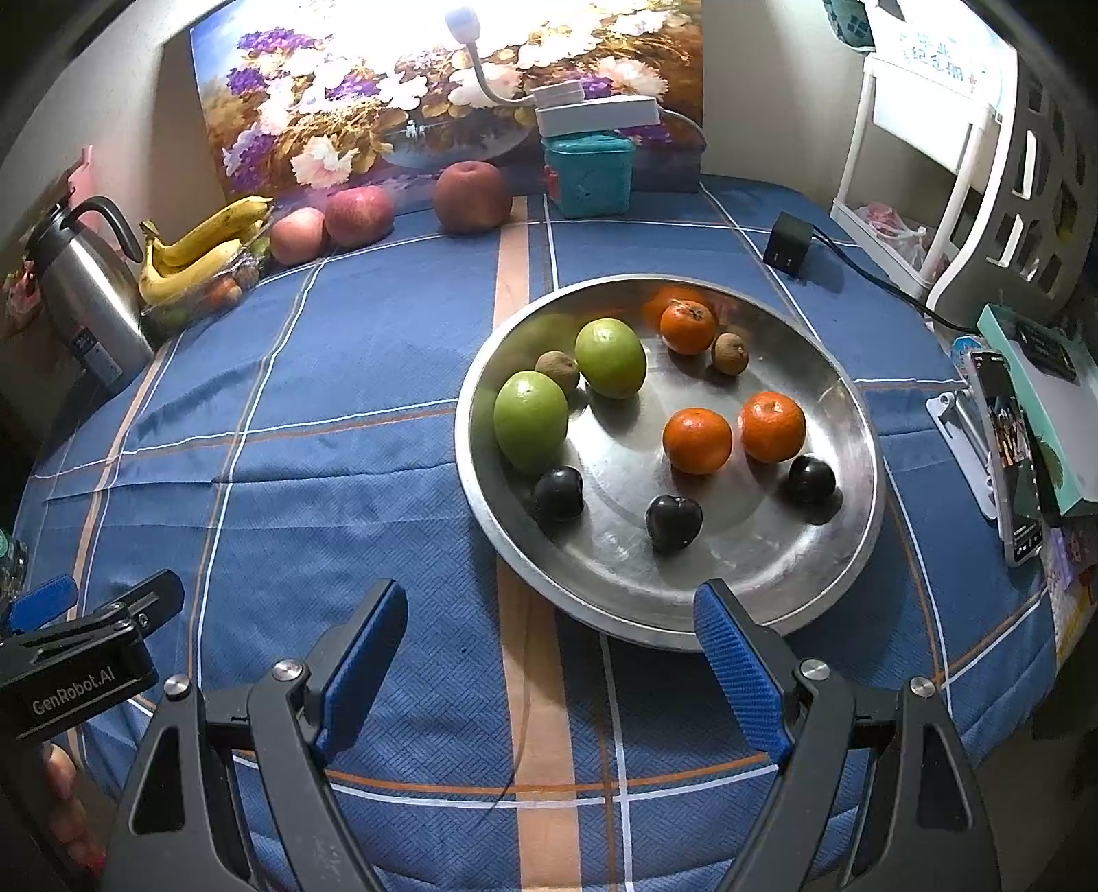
**Verify: width of the green fruit at [611, 360] > 20 mm?**
Yep.

**Would you say the green fruit at [611, 360] or the metal tray at [787, 558] is farther from the camera?**
The green fruit is the more distant one.

